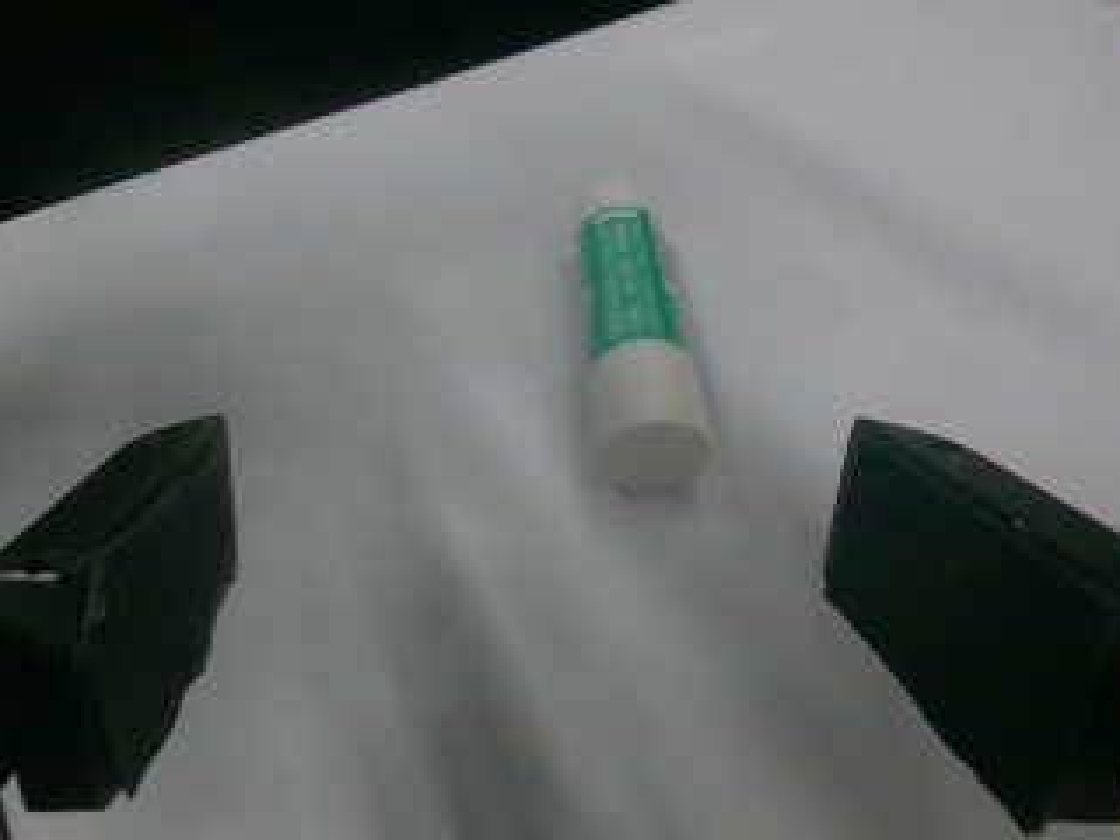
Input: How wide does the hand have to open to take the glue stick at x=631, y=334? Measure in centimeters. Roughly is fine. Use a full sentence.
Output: Side to side, the width of the glue stick at x=631, y=334 is about 2 centimeters.
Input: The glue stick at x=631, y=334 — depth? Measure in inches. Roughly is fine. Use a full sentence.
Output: The glue stick at x=631, y=334 sits 7 inches from the camera.
